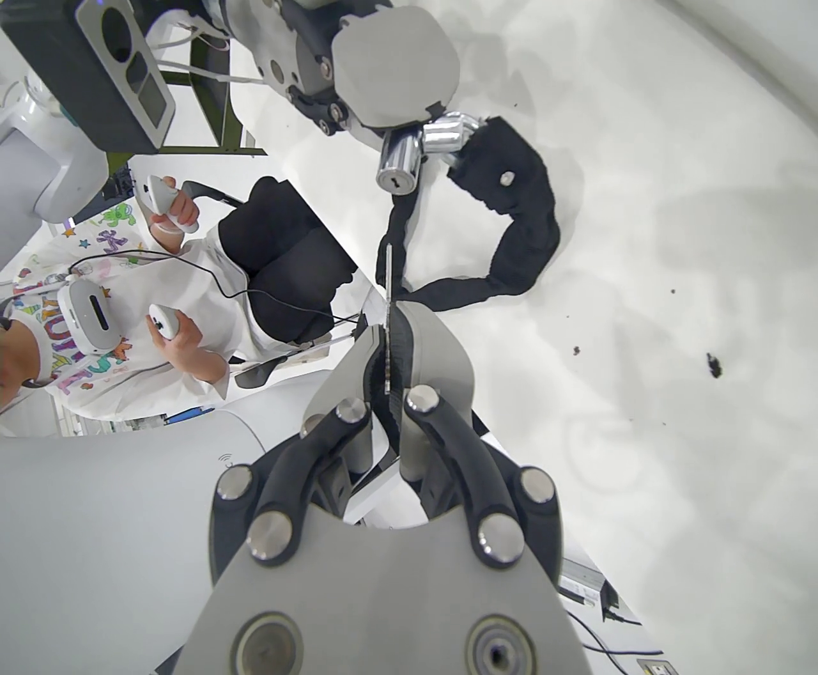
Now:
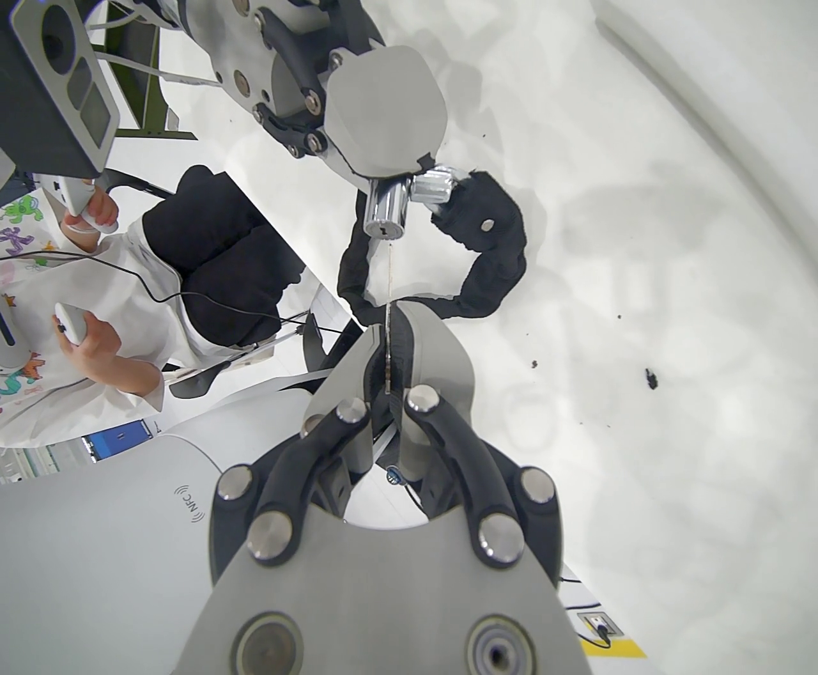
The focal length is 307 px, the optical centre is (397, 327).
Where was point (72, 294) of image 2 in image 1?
[158, 289]
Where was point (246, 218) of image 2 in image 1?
[304, 221]
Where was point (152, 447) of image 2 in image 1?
[208, 421]
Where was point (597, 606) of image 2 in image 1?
[660, 654]
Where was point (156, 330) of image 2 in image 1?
[225, 323]
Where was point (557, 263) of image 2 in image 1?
[600, 236]
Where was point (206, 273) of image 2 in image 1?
[268, 272]
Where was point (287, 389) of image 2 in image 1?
hidden
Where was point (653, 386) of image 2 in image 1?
[716, 374]
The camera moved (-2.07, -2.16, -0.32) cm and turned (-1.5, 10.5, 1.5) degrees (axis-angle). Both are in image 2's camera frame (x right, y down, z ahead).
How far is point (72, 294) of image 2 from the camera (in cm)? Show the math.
Same point in image 1: (158, 289)
Lens distortion: too large to triangulate
Estimated depth ≈ 58.1 cm
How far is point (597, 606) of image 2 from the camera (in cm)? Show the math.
Same point in image 1: (660, 654)
Lens distortion: too large to triangulate
Estimated depth ≈ 103.0 cm
